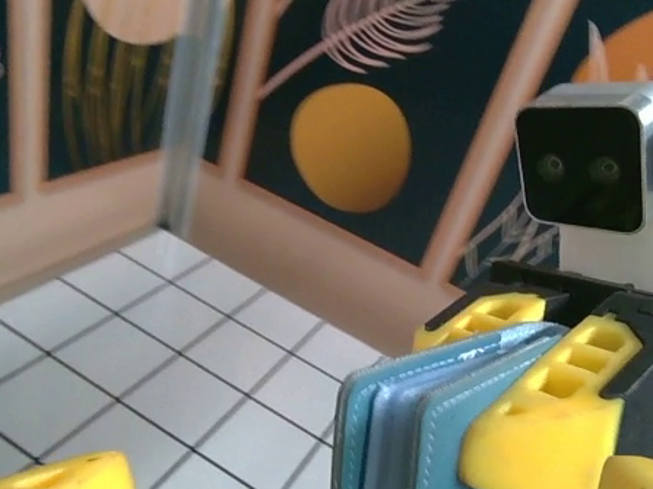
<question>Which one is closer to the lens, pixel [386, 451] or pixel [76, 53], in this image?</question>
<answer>pixel [386, 451]</answer>
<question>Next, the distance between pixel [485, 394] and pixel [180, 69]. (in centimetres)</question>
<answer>79.9</answer>
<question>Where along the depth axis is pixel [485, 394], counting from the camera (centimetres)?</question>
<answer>13.4</answer>
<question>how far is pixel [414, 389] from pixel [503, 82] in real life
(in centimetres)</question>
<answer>62.5</answer>
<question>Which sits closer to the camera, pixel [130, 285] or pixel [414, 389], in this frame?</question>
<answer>pixel [414, 389]</answer>
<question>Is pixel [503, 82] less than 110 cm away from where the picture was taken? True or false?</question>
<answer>True</answer>
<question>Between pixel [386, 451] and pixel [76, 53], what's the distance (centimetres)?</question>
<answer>68.3</answer>
